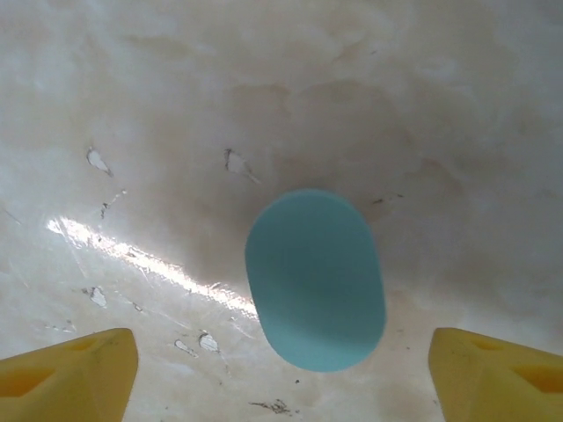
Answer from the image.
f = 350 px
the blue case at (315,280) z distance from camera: 10.4 centimetres
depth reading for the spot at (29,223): 13.3 centimetres
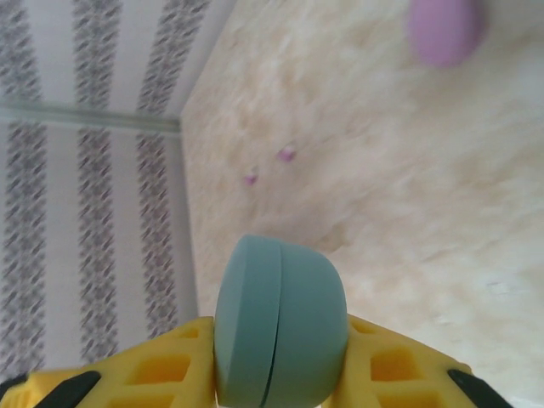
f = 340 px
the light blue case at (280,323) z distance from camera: 7.1 centimetres
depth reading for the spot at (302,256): 8.3 centimetres
